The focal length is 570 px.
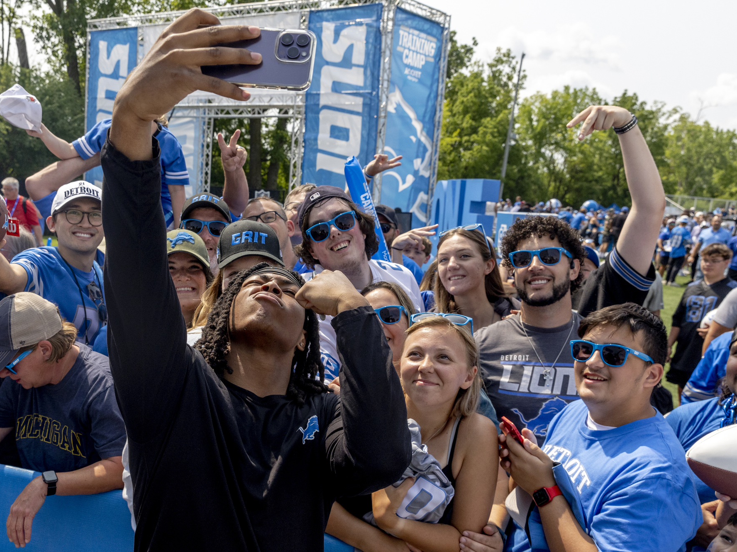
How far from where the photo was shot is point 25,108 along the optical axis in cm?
371

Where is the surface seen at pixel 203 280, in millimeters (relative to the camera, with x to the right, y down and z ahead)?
(-931, 27, 3213)

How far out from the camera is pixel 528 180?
42.0m

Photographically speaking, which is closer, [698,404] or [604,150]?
[698,404]

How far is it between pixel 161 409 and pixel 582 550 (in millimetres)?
1440

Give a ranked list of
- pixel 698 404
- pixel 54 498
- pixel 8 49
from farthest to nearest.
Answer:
pixel 8 49
pixel 698 404
pixel 54 498

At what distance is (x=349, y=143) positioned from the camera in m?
11.2

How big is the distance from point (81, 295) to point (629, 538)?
293cm

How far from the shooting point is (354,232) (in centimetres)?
338

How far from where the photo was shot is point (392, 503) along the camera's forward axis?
201 centimetres

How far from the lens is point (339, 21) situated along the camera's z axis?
35.7ft

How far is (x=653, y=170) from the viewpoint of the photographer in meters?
2.80

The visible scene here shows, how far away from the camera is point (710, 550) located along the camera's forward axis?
6.82 ft

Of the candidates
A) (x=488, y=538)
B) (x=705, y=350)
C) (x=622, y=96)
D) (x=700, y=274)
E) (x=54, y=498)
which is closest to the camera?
(x=488, y=538)

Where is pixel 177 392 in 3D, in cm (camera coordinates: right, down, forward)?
(-49, 30, 146)

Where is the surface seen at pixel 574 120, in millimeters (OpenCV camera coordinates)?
(982, -741, 2756)

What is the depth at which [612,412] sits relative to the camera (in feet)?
7.34

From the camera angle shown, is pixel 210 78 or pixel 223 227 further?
pixel 223 227

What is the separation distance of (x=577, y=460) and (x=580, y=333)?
0.53 metres

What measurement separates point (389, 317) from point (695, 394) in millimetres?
2904

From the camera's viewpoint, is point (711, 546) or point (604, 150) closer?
point (711, 546)

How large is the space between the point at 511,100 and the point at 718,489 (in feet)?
127

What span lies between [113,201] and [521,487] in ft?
5.61
